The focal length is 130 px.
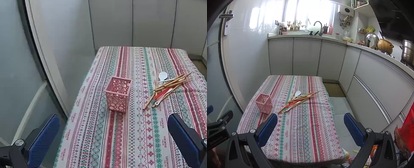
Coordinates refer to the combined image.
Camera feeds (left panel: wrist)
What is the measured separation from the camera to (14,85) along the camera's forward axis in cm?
28.5

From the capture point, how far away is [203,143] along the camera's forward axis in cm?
5.7

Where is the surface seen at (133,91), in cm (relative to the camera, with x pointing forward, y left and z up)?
(51.8, -12.3, -3.0)

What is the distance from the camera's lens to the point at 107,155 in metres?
0.336

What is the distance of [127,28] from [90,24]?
1.187ft

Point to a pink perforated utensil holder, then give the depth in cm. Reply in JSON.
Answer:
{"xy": [118, 96], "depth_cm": 39.6}

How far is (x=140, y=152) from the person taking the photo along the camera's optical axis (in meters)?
0.332

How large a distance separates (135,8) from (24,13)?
0.980 m

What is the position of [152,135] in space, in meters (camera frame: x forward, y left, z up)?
(0.368, -0.153, -0.165)

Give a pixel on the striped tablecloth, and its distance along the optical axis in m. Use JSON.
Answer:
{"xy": [135, 141], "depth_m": 0.361}

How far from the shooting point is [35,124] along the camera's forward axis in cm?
36.6

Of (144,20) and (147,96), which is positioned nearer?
(147,96)

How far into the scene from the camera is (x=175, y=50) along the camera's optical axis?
746 mm

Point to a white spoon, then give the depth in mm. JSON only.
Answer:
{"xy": [163, 76], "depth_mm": 570}

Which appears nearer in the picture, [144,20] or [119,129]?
[119,129]

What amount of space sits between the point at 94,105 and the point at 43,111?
0.193 meters

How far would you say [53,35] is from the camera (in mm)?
617

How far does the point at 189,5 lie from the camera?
2.657ft

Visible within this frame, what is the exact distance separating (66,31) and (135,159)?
0.752m
